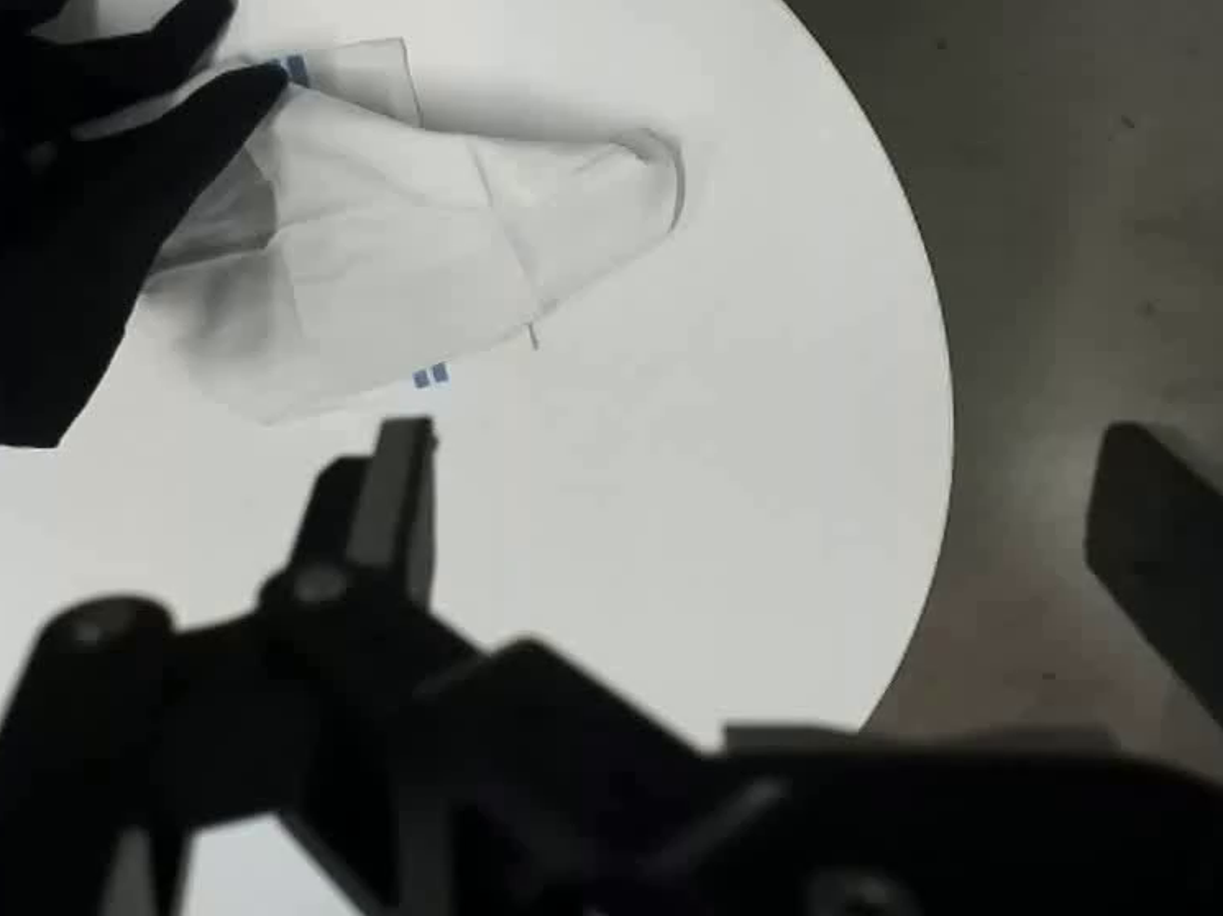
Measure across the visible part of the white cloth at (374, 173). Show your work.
True size ≈ 21.5 cm
Edges: (299, 57), (486, 346)
Size in pixels = sqrt((486 - 299)^2 + (346 - 57)^2) = 344 px
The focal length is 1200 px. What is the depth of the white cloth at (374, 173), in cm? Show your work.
Depth = focal length * true size / size in pixels = 1200 * 21.5 / 344 = 75.0 cm
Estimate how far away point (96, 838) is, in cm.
8.2
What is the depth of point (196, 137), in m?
0.681
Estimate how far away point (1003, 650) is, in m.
1.651
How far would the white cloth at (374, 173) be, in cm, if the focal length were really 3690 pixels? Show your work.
Depth = focal length * true size / size in pixels = 3690 * 21.5 / 344 = 230.6 cm
